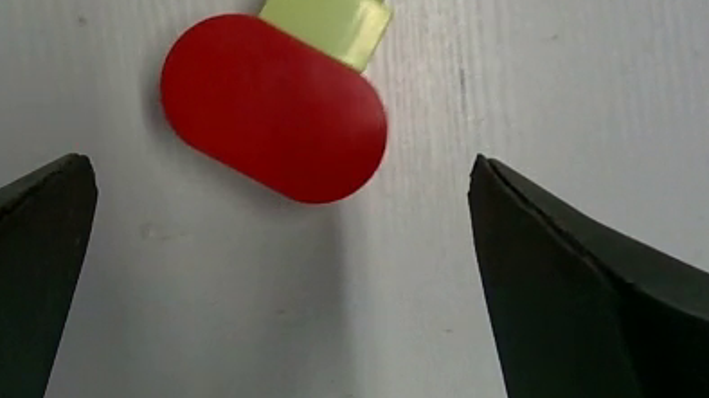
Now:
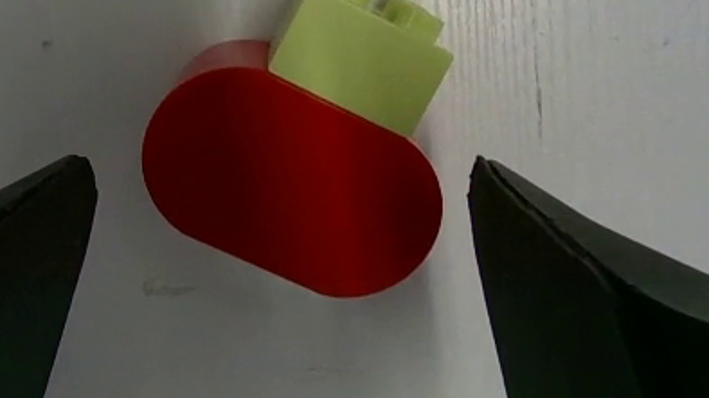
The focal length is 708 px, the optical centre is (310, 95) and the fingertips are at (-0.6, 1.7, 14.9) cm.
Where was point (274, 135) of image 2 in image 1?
[261, 65]
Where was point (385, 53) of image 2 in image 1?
[345, 8]
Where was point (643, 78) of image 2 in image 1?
[540, 63]
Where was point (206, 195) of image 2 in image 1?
[208, 111]
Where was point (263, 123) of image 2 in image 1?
[253, 55]
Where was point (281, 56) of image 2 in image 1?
[268, 7]
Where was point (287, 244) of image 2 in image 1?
[269, 152]
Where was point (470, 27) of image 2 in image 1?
[408, 19]
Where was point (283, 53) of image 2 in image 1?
[269, 5]
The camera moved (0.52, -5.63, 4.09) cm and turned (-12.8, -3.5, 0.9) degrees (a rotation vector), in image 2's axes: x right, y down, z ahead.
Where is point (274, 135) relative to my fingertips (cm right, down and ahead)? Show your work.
Same point in image 1: (261, 65)
Lens distortion: small
Corrected for the turn = (261, 65) rotated by (12.8, 3.5, -0.9) degrees = (302, -97)
Shift in y = -97 - 135 = -232 px
Pixels from centre = -97 - 95 = -192 px
Depth = (focal length * move down - pixels from centre * move ahead) / shift = (708 * (-5.63) - (-192) * 4.09) / (-232) = (-3986.04 - (-785.28)) / (-232) = -3200.76 / (-232) = 13.8 cm
Right of the camera = (x - centre x) * depth / focal length = (274 - 310) * 13.8 / 708 = -0.7 cm
Down from the camera = (y - centre y) * depth / focal length = (135 - 95) * 13.8 / 708 = 0.8 cm
Offset = (right, down, depth) - fingertips = (-0.7, 0.8, 13.8) - (-0.6, 1.7, 14.9) = (-0.1, -0.9, -1.1) cm
Between the fingers? maybe
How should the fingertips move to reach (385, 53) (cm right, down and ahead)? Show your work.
Same point in image 1: (345, 8)
Lens distortion: small
Corrected for the turn = (345, 8) rotated by (12.8, 3.5, -0.9) degrees = (389, -162)
Shift in y = -162 - 53 = -215 px
Pixels from centre = -162 - 95 = -257 px
Depth = (focal length * move down - pixels from centre * move ahead) / shift = (708 * (-5.63) - (-257) * 4.09) / (-215) = (-3986.04 - (-1051.13)) / (-215) = -2934.91 / (-215) = 13.7 cm
Right of the camera = (x - centre x) * depth / focal length = (385 - 310) * 13.7 / 708 = 1.5 cm
Down from the camera = (y - centre y) * depth / focal length = (53 - 95) * 13.7 / 708 = -0.8 cm
Offset = (right, down, depth) - fingertips = (1.5, -0.8, 13.7) - (-0.6, 1.7, 14.9) = (2.1, -2.5, -1.2) cm
Between the fingers? no
